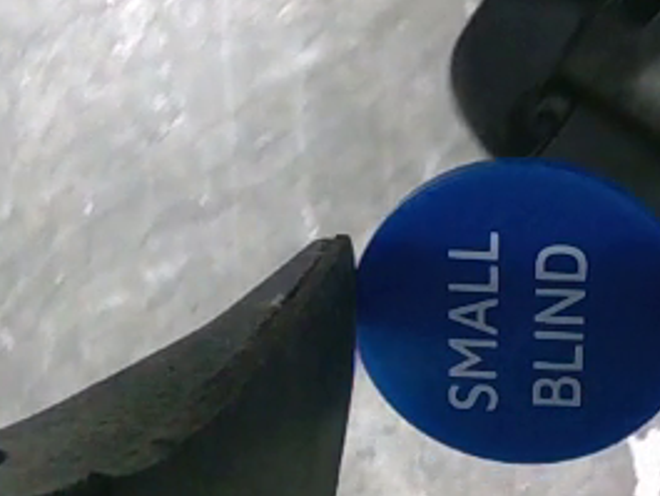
depth of the spot at 404,275 ... 145 mm
the spot at 352,68 observed depth ... 226 mm
distance from the spot at 78,272 to the spot at 404,275 ... 128 mm
3D dist the spot at 352,68 to the spot at 541,238 ... 97 mm
the spot at 78,272 distance from viewpoint ... 256 mm
the spot at 402,88 depth ... 225 mm
distance camera to the spot at 541,238 ... 140 mm
